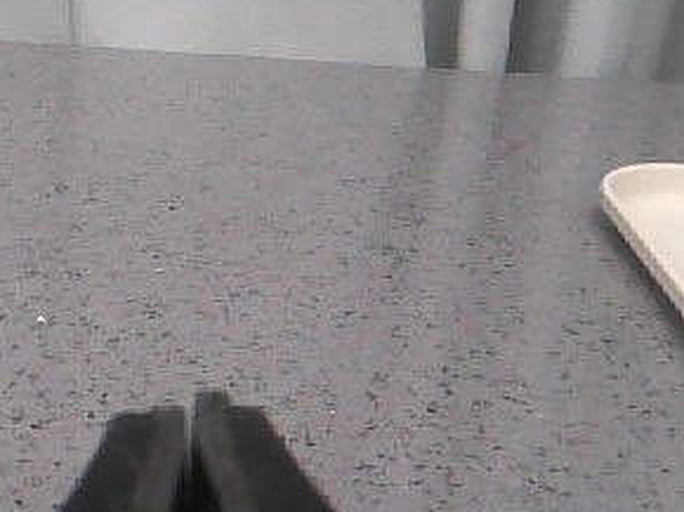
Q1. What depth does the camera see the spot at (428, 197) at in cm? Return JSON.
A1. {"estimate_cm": 45}

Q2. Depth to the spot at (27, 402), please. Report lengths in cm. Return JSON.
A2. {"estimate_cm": 29}

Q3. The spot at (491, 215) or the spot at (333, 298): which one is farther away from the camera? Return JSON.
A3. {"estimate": "spot at (491, 215)"}

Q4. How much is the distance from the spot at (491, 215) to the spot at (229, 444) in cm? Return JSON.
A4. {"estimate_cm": 34}

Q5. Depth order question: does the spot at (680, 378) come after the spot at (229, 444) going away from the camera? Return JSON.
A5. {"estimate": true}

